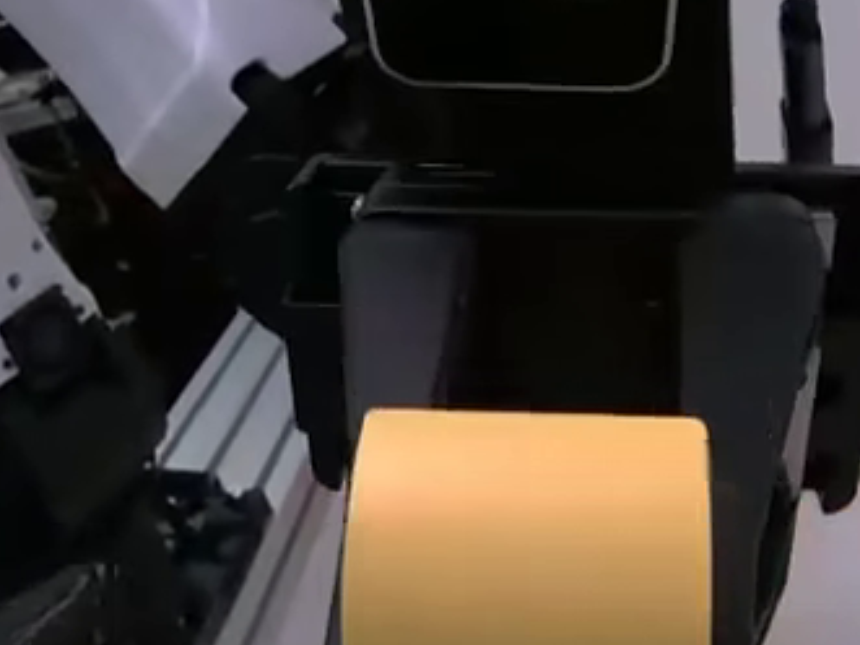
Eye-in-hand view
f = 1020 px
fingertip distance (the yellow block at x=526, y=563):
0.4 in
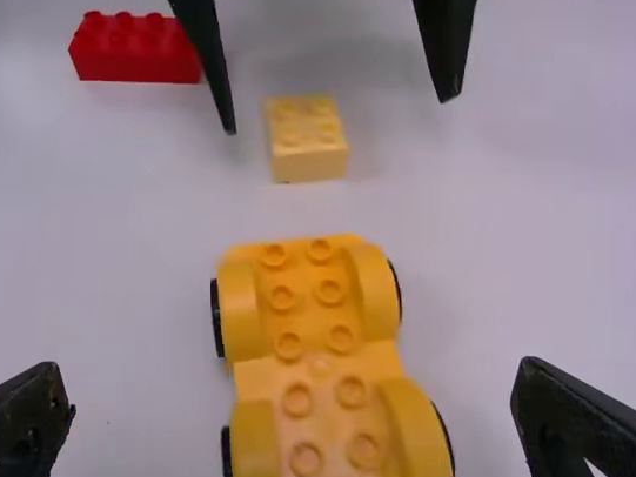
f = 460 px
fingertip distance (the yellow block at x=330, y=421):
1.6 in
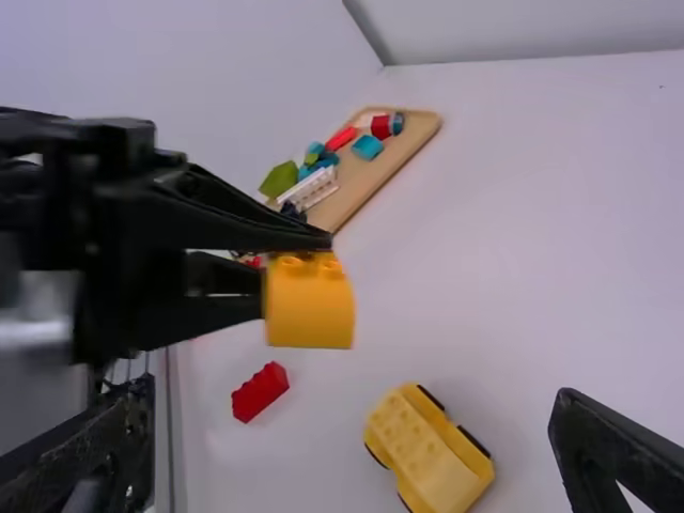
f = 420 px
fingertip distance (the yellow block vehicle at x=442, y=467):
7.4 in
